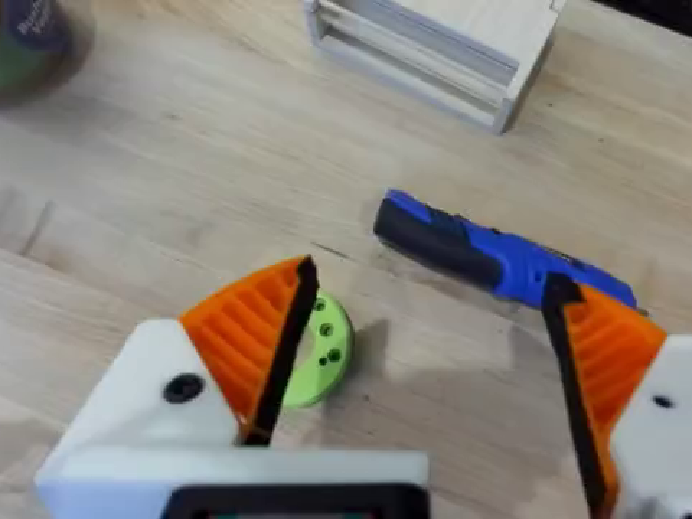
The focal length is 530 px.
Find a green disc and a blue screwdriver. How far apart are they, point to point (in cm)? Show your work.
Green disc: at (319, 346), depth ≈ 37.2 cm
Blue screwdriver: at (493, 260), depth ≈ 36.9 cm
Difference in the image plane ≈ 13.7 cm
Depth difference = 37.2 - 36.9 = 0.3 cm
Distance = √(difference in the image plane² + depth difference²) = √(13.7² + 0.3²) = 13.7 cm
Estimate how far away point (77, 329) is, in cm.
38.2
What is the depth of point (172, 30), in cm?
45.4
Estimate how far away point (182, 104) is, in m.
0.436
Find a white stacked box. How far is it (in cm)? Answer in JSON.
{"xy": [428, 42], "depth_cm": 43.2}
